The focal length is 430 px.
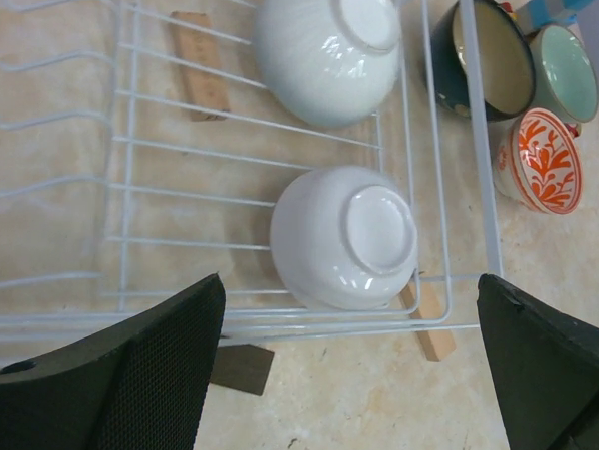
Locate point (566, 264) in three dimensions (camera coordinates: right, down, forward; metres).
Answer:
(0.329, 0.049, 0.497)

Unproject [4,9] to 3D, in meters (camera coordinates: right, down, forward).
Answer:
(-0.174, -0.128, 0.280)

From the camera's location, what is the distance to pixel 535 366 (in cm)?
9.6

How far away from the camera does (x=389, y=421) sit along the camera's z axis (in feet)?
1.127

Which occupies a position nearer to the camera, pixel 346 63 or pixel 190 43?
pixel 346 63

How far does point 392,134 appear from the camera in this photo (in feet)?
1.329

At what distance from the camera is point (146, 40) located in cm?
31.4

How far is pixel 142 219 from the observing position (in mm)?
291

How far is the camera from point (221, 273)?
30.6 centimetres

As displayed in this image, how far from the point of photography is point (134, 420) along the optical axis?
9.1cm

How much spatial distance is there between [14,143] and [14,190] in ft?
0.092

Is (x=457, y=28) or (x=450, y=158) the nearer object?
(x=457, y=28)

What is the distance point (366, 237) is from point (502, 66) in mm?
298

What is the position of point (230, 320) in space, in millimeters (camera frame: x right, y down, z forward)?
(-46, 65, 302)

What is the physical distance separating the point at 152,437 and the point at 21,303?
0.195m

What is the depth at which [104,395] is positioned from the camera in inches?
3.20

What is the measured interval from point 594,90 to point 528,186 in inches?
8.47

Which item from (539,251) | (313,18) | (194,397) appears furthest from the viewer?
(539,251)

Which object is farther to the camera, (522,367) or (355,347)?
(355,347)

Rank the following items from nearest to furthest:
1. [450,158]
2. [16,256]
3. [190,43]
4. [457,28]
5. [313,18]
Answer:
[16,256], [313,18], [190,43], [457,28], [450,158]

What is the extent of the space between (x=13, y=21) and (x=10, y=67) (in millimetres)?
32

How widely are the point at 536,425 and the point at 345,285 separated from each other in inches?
6.92

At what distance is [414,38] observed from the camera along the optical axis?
1.458 ft
